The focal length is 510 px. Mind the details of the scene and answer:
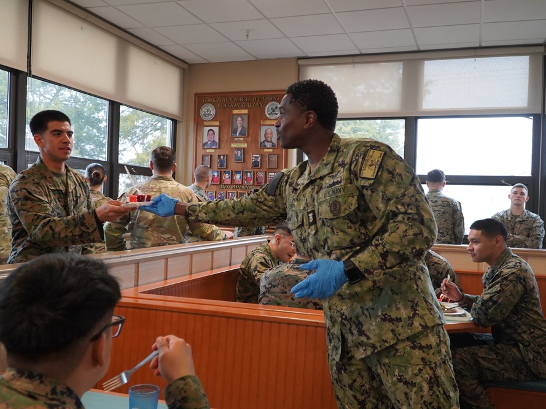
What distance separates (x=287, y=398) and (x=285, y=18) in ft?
15.3

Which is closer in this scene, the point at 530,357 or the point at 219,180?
the point at 530,357

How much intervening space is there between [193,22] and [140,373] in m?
4.71

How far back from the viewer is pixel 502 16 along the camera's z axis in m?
5.47

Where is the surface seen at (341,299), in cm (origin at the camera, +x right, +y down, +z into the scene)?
(22, 30, 159)

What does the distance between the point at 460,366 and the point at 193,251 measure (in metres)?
1.70

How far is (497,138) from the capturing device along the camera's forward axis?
6.72m

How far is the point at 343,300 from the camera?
1586 millimetres

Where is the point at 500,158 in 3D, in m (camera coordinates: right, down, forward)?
(3.00, -0.61, 6.70)

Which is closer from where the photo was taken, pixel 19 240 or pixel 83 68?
pixel 19 240

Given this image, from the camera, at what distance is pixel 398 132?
23.3 feet

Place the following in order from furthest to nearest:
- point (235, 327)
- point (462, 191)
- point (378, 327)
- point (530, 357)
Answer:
point (462, 191) → point (530, 357) → point (235, 327) → point (378, 327)

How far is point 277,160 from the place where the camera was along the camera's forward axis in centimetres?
750

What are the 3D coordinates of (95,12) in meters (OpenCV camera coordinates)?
(-2.01, -2.18, 5.70)

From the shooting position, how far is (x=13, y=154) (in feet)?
16.2

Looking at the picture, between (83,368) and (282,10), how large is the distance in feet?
17.3

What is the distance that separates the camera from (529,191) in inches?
259

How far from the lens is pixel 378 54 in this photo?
7.01m

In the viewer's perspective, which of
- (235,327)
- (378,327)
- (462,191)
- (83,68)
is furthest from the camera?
(462,191)

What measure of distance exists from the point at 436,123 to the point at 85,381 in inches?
268

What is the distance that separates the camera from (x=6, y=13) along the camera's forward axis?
4718 millimetres

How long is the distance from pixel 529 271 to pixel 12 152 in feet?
15.1

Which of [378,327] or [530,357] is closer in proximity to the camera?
[378,327]
